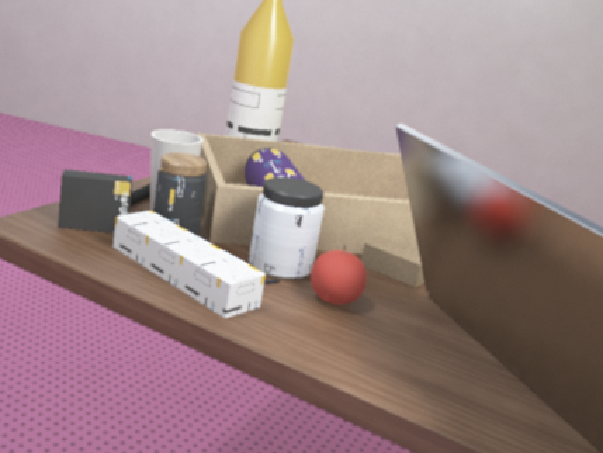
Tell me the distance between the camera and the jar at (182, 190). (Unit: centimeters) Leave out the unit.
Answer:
85.6
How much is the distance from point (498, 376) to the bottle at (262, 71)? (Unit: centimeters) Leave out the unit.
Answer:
60.6
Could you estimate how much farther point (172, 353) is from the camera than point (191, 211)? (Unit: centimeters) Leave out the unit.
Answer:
92.4
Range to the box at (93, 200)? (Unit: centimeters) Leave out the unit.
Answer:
85.2
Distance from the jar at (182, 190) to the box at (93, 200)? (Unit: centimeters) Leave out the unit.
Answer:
10.8
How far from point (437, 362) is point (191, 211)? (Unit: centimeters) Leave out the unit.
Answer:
34.1
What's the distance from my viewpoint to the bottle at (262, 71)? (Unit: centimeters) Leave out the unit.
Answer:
111.1
